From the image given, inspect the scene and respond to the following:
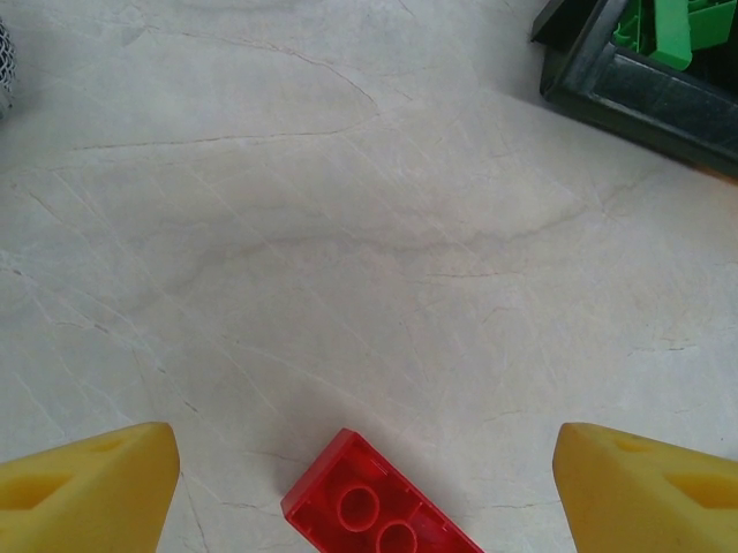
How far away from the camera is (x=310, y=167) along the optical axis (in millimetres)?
181

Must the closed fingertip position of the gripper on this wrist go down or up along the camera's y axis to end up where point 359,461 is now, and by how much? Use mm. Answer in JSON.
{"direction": "down", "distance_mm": 22}

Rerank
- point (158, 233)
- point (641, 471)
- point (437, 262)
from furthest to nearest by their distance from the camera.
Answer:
point (437, 262), point (158, 233), point (641, 471)

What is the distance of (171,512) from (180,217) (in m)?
0.099

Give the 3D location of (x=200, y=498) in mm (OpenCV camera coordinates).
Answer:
(-52, 71, 144)

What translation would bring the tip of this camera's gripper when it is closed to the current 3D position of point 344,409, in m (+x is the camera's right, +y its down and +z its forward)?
(-0.007, 0.012, 0.069)

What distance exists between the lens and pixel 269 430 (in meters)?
0.154

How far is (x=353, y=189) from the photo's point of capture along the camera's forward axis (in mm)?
184

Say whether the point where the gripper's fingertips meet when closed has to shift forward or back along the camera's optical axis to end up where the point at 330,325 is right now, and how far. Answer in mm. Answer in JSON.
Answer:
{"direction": "forward", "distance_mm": 75}

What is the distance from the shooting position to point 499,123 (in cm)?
21.1

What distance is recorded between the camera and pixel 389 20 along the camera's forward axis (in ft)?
0.686

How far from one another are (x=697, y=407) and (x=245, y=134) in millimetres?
228

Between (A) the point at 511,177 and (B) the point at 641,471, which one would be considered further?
(A) the point at 511,177

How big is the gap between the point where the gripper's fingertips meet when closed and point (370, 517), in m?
0.056

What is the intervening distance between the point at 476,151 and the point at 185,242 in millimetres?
130

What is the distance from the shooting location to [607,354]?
195 millimetres

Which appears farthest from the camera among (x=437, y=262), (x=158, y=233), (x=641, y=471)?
(x=437, y=262)

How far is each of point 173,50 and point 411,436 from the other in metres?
0.176

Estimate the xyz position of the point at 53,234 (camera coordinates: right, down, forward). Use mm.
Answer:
(-104, -15, 152)

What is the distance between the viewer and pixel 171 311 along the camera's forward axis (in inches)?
6.12

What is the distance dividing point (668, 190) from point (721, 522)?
0.712ft

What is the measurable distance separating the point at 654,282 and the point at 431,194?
0.116 meters

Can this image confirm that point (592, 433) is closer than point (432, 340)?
Yes

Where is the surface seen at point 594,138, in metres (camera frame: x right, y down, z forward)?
(0.115, -0.069, 0.223)

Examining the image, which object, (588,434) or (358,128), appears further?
(358,128)

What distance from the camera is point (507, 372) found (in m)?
0.182

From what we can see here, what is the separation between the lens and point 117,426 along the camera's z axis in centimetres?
14.3
